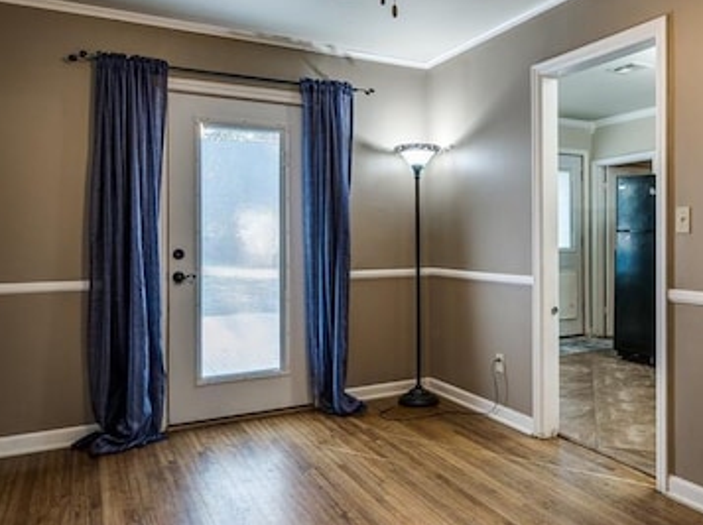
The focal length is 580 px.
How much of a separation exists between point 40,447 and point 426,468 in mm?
2129

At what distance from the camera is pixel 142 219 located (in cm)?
334

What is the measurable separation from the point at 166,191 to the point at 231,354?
1.10 metres

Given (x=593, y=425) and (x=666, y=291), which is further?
(x=593, y=425)

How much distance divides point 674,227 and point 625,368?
3.01 metres

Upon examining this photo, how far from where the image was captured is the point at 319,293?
12.6ft

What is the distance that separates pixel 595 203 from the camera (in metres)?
6.55

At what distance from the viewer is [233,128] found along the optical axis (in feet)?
12.2

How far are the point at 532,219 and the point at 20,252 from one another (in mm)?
2893

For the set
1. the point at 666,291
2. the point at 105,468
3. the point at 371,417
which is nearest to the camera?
the point at 666,291

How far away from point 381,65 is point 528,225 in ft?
5.53

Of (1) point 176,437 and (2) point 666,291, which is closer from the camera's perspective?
(2) point 666,291

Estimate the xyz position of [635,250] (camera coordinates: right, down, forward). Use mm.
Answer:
(2767, -121, 5469)

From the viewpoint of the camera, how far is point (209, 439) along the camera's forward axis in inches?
136

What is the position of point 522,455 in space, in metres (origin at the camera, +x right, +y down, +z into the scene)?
(0.93, 1.04, 3.11)

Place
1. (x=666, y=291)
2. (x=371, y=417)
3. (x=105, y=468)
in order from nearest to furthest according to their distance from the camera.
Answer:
(x=666, y=291) < (x=105, y=468) < (x=371, y=417)

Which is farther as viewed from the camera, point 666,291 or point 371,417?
point 371,417

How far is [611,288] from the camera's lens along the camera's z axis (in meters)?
6.63

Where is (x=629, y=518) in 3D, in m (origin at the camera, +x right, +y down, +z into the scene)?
(1.17, 1.07, 2.40)

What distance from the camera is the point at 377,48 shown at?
13.1 ft

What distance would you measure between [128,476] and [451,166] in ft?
9.11

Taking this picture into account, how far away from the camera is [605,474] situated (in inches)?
112

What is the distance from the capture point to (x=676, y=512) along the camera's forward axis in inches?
95.9
